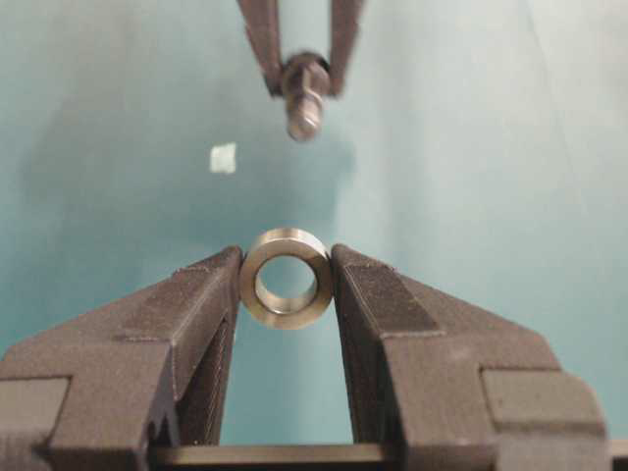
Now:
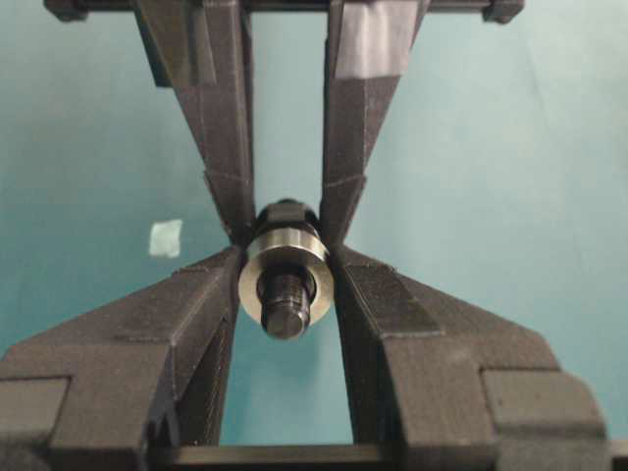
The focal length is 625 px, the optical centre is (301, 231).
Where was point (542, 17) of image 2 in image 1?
out of view
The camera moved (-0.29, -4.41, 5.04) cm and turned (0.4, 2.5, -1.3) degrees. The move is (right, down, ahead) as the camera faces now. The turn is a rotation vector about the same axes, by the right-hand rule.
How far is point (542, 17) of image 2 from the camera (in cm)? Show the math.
Match in image 1: out of view, so can't triangulate
Estimated depth: about 35.8 cm
